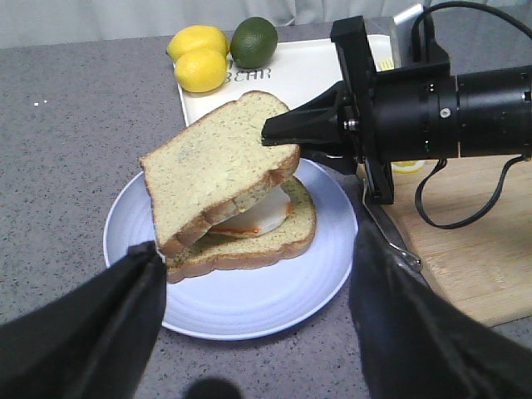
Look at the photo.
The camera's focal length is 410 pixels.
Q1. Ignore everything else; how wide is the sandwich? I need it in cm. Round it. Tell me briefly.
A1. The sandwich: about 12 cm.

Q2. How much distance lies between the plate at (x=228, y=305) and the sandwich at (x=231, y=208), point to point? I need it in cm. Round it. Tell me briefly.
A2. Roughly 9 cm in a straight line.

